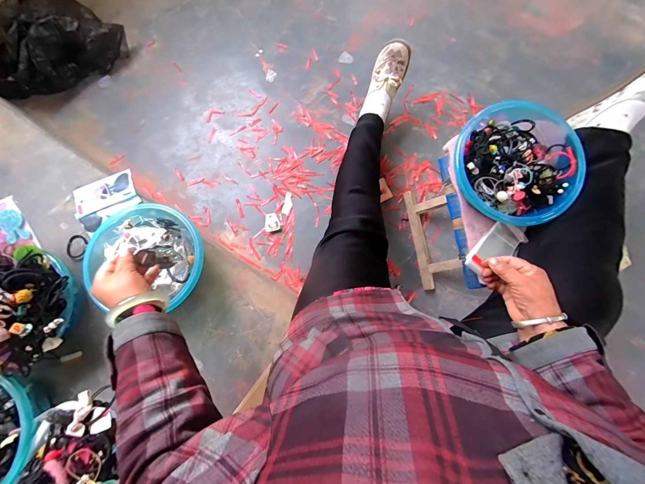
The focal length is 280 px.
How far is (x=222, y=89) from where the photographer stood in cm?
93.5

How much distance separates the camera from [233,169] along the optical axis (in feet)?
2.85

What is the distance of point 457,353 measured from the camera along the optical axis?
0.28m

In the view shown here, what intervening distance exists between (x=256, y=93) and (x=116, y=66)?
0.49 metres

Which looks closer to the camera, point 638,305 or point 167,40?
point 638,305

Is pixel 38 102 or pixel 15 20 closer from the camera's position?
pixel 15 20

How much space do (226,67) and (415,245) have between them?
0.88 m

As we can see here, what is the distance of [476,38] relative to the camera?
3.163 ft

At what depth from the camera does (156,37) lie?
972 millimetres

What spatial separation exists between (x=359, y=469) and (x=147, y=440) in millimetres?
248

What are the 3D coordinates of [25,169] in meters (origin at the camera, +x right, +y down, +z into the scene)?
(-0.717, -0.174, 0.666)

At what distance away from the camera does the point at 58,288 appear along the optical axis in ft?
1.67

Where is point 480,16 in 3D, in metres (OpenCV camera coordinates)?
(0.566, -0.810, 0.991)

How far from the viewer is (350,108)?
0.91m

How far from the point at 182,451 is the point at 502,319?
0.48 meters

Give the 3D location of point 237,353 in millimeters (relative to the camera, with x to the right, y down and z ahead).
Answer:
(-176, 231, 571)

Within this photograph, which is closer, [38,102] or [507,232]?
[507,232]

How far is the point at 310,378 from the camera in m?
0.27

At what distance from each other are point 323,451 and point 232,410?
1.431 ft

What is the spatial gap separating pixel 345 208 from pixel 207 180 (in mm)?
486

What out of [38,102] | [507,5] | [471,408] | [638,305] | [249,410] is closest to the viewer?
[471,408]

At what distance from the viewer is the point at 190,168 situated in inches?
34.25

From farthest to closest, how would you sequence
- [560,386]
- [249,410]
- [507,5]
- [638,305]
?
[507,5] → [638,305] → [560,386] → [249,410]
